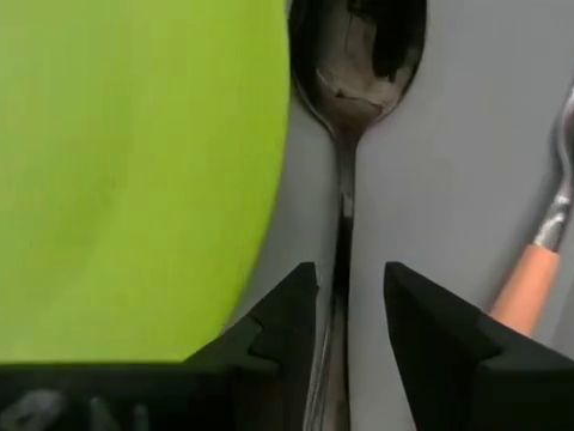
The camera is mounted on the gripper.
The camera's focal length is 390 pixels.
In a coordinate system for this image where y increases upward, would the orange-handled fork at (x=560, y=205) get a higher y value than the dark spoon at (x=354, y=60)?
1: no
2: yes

1

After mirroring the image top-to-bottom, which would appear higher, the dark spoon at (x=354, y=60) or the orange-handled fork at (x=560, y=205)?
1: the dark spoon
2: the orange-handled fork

2

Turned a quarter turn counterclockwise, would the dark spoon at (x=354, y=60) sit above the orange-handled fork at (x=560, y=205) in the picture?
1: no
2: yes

1

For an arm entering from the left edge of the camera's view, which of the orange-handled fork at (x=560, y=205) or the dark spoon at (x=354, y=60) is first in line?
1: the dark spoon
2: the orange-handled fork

1

